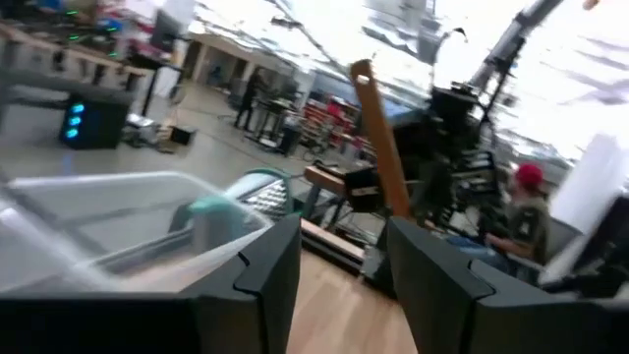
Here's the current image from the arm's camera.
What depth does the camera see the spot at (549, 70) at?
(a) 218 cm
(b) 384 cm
(b) 384 cm
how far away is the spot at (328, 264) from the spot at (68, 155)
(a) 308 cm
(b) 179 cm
(a) 308 cm
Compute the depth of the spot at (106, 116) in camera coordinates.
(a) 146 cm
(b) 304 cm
(b) 304 cm
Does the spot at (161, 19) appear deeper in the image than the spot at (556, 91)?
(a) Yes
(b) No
(b) No
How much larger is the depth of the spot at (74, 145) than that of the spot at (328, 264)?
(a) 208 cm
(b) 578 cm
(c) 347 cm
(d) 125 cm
(a) 208 cm
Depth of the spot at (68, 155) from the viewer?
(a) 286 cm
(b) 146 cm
(a) 286 cm
